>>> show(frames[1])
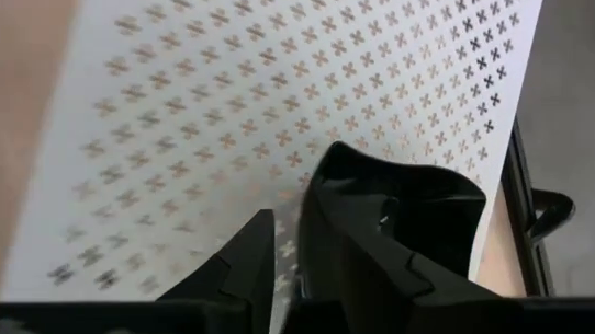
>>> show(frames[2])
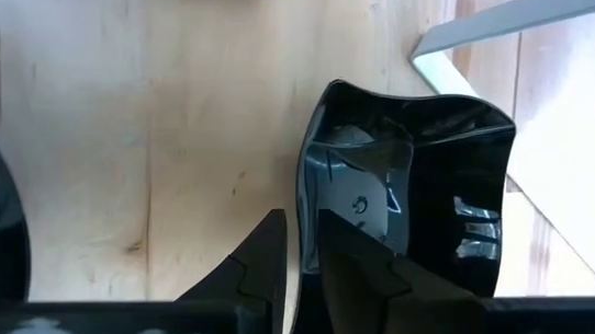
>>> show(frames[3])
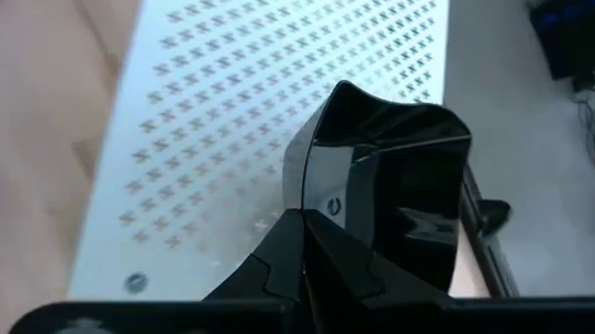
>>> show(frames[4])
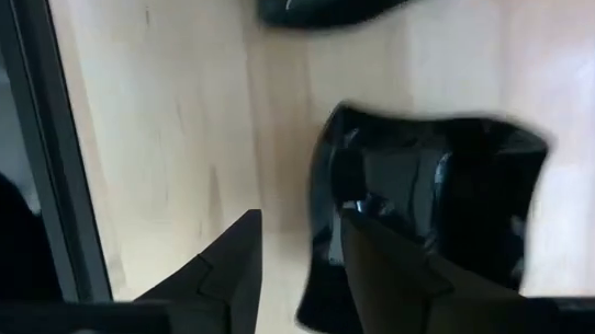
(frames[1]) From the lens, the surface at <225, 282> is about 6.3 centimeters away.
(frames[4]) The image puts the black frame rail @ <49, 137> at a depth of 13.4 centimeters.
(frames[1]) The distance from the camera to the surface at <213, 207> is 14.9 centimeters.
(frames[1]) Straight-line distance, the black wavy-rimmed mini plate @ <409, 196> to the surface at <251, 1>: 11.5 centimeters.
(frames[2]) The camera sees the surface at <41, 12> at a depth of 10.0 centimeters.
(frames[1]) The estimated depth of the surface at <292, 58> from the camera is 15.9 centimeters.
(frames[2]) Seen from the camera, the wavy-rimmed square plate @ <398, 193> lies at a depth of 13.5 centimeters.
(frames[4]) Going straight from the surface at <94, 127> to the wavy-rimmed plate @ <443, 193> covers 14.2 centimeters.
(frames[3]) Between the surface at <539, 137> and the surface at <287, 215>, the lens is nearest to the surface at <287, 215>.
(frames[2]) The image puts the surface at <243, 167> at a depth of 13.1 centimeters.
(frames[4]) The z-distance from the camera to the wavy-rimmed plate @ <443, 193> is 14.7 centimeters.
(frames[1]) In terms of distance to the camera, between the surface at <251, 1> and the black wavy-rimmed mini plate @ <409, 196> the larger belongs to the black wavy-rimmed mini plate @ <409, 196>.
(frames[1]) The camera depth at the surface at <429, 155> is 19.4 centimeters.
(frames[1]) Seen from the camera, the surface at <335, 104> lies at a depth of 16.9 centimeters.
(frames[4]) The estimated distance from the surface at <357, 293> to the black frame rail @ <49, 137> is 12.8 centimeters.
